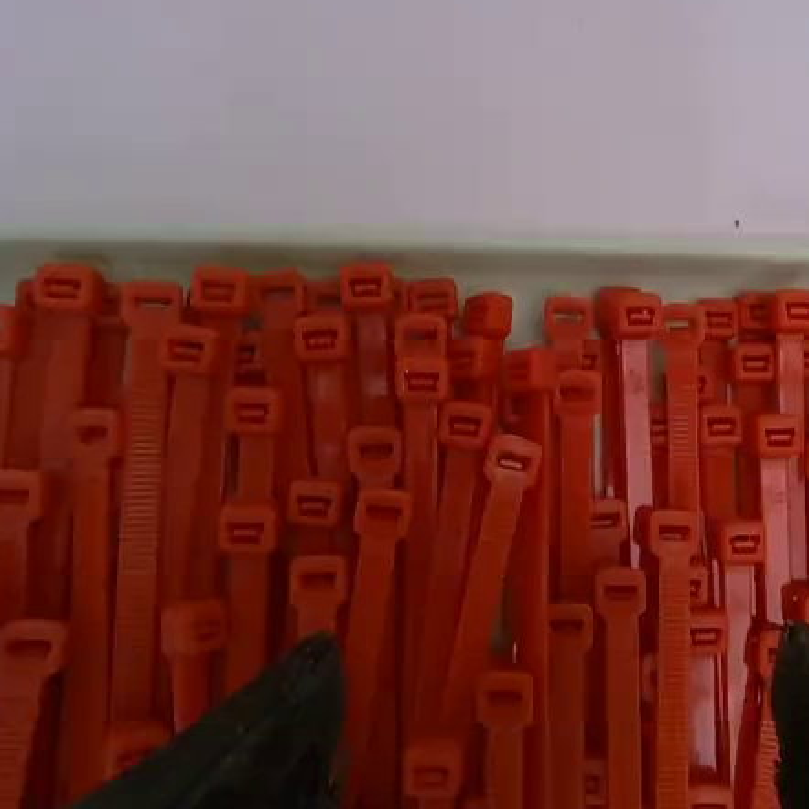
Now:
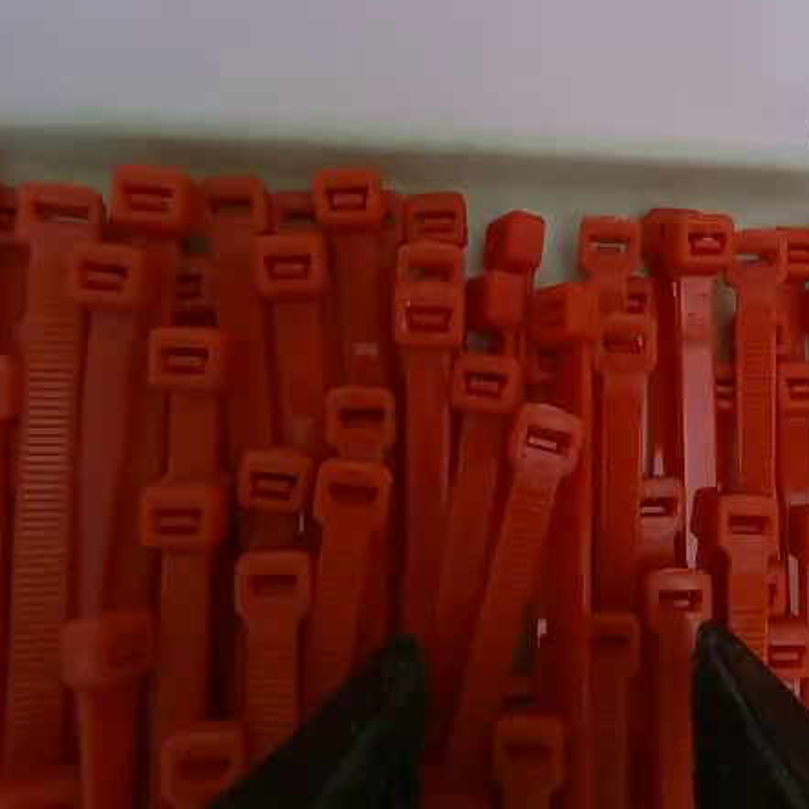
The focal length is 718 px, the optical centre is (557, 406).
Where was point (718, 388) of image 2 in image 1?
[653, 427]
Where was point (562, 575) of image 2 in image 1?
[530, 573]
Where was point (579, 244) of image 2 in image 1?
[544, 316]
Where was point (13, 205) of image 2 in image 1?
[116, 297]
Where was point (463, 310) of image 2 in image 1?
[448, 368]
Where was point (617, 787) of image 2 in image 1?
[574, 738]
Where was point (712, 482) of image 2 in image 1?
[649, 501]
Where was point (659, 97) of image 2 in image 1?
[609, 197]
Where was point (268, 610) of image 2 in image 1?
[313, 600]
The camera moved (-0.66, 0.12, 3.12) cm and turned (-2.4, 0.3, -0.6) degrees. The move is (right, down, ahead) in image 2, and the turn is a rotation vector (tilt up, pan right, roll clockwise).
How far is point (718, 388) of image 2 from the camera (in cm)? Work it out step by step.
Same point in image 1: (653, 427)
Lens distortion: small
Corrected for the turn = (653, 427) rotated by (2.4, -0.3, 0.6) degrees = (649, 398)
Disparity in x = 649 - 718 = -69 px
Pixels from centre = 649 - 557 = 92 px
Depth = (focal length · move right - pixels from centre · move ahead) / disparity = (718 · (-0.66) - 92 · 3.12) / (-69) = (-473.88 - 287.04) / (-69) = -760.92 / (-69) = 11.0 cm
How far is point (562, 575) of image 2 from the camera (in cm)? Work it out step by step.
Same point in image 1: (530, 573)
Lens distortion: small
Corrected for the turn = (530, 573) rotated by (2.4, -0.3, 0.6) degrees = (525, 541)
Disparity in x = 525 - 562 = -37 px
Pixels from centre = 525 - 557 = -32 px
Depth = (focal length · move right - pixels from centre · move ahead) / disparity = (718 · (-0.66) - (-32) · 3.12) / (-37) = (-473.88 - (-99.84)) / (-37) = -374.04 / (-37) = 10.1 cm
